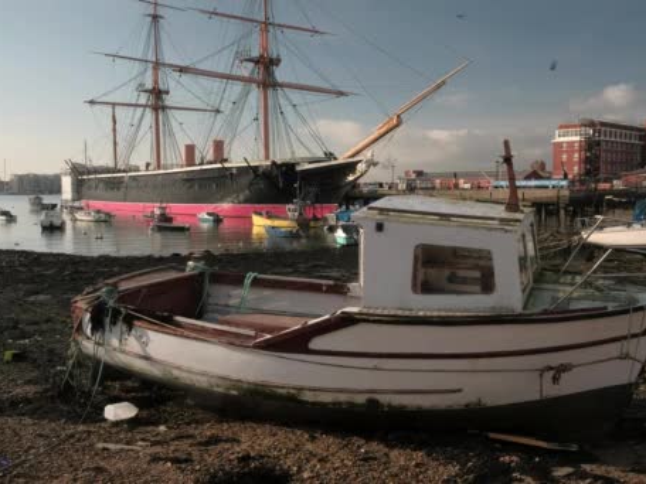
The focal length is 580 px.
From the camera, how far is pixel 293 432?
22.2 ft

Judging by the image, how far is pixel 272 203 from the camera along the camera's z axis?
60.8 meters

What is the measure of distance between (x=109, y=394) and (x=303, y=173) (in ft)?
172

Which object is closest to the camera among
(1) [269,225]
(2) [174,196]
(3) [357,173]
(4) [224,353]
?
(4) [224,353]

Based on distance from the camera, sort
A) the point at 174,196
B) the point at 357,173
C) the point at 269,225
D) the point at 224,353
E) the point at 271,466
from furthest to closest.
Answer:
the point at 174,196
the point at 357,173
the point at 269,225
the point at 224,353
the point at 271,466

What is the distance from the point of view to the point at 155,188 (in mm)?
75506

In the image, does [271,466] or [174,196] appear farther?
[174,196]

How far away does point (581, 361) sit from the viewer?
20.0 ft

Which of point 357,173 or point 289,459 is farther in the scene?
point 357,173

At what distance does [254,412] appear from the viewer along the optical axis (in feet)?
23.0

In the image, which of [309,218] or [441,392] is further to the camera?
[309,218]

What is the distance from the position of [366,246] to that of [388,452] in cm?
220

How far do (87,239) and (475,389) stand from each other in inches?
1642

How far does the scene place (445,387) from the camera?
20.3 ft

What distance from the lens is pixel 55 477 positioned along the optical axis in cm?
560

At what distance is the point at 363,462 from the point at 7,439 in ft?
12.4

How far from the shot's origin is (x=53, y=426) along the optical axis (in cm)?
686

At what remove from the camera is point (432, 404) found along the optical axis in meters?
6.26

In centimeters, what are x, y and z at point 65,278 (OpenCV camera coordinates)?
(-837, 118, 1953)

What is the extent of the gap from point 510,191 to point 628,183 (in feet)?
252

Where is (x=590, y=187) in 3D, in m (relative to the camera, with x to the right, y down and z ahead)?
(26.79, -5.47, 57.20)

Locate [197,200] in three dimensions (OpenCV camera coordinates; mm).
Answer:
(-14325, -4794, 67807)

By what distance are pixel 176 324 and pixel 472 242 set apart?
12.9ft
